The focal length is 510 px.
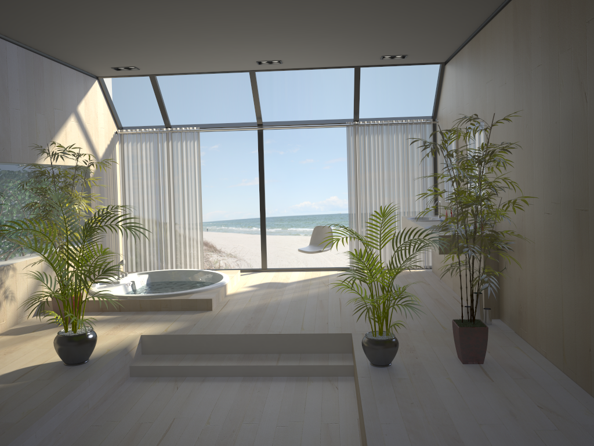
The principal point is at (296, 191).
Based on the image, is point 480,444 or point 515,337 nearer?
point 480,444

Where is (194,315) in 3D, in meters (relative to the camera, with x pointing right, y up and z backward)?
(-1.02, -1.22, -5.09)

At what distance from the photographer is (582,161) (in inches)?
121

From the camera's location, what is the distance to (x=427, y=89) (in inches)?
661

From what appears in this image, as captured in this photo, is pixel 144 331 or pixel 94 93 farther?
pixel 94 93

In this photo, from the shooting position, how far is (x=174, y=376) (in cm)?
419

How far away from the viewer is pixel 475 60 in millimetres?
5199

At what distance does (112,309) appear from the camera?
533cm

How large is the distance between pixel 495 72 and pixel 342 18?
4.77 feet

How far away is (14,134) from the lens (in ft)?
16.4

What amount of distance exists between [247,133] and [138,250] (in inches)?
413

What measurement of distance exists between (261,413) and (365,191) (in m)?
4.20

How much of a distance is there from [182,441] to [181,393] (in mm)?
740

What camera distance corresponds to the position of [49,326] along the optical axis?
485 centimetres

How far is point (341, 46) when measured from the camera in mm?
5587

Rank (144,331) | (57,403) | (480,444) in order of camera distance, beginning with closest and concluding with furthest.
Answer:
(480,444)
(57,403)
(144,331)

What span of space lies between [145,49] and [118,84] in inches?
441

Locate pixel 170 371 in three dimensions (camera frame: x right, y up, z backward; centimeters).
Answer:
(-103, -146, -419)

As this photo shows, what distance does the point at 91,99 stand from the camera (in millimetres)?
6661

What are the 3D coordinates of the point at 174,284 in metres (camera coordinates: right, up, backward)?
(-1.57, -1.18, -6.59)

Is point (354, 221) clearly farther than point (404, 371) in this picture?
Yes

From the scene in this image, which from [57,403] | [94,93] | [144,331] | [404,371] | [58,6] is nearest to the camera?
[57,403]

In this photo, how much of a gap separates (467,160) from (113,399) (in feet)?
10.0
